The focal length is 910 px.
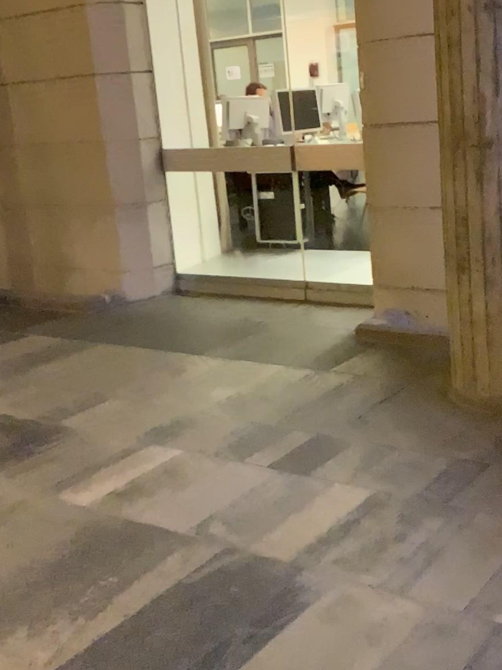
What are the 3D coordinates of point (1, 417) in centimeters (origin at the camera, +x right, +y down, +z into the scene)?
(-100, 33, 371)

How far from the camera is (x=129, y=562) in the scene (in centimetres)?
243

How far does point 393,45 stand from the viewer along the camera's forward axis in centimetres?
409

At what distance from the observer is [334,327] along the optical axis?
4.54 m

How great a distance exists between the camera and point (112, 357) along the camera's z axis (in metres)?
4.40

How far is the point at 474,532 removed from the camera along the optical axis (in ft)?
7.76

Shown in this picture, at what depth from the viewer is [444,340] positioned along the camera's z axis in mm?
3968

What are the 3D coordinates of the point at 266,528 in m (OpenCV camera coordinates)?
(0.04, 0.53, 2.53)

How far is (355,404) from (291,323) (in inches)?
53.0

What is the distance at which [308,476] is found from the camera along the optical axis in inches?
112

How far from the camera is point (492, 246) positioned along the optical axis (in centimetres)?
298

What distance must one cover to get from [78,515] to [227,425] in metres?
0.76

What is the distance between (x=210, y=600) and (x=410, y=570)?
49cm

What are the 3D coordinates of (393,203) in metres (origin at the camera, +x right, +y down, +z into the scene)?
(0.70, -0.64, 4.39)

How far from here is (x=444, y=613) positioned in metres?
2.03
